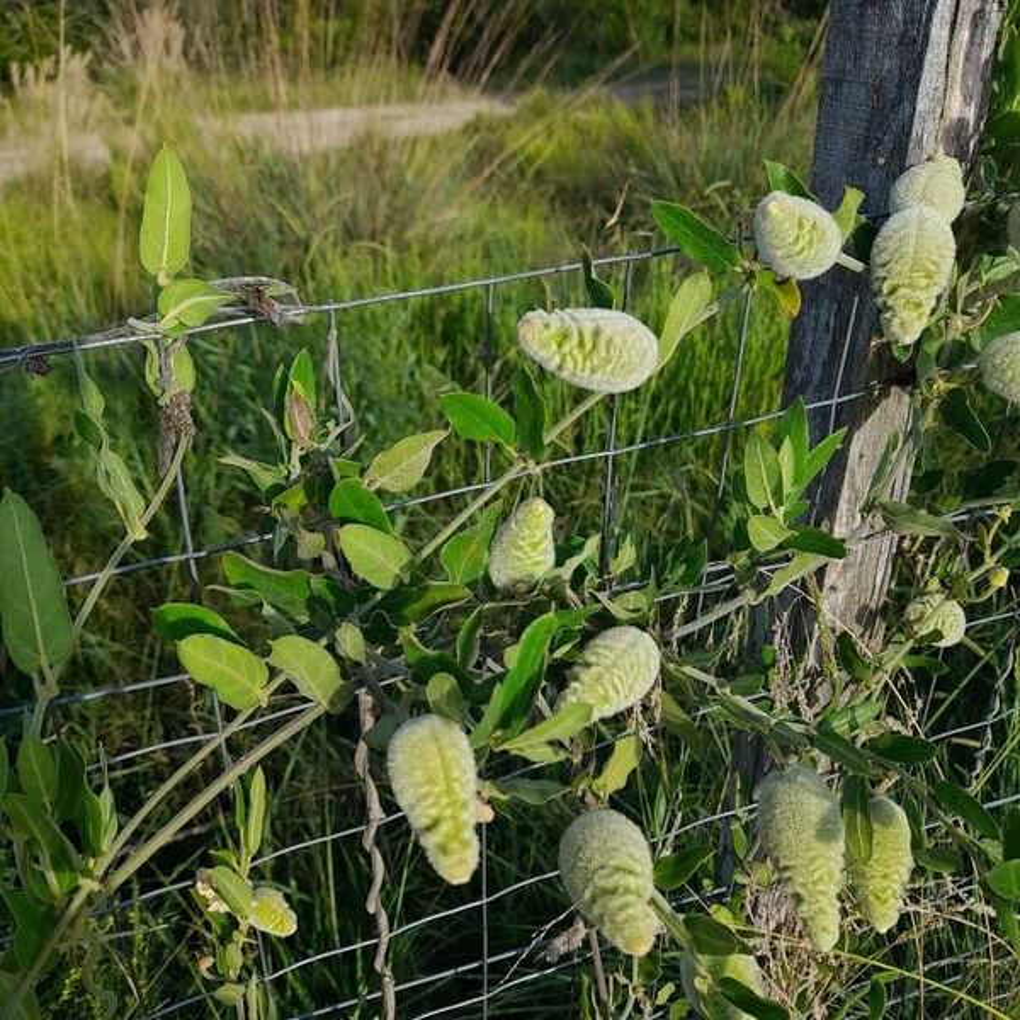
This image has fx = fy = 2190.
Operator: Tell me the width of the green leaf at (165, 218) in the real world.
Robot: About 2.2 cm.
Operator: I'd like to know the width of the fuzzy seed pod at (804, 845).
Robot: About 3.4 cm.
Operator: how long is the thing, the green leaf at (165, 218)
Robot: About 6.4 cm.
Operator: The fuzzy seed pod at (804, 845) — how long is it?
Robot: About 8.2 cm.
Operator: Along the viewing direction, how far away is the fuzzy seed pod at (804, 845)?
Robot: About 97.3 cm.
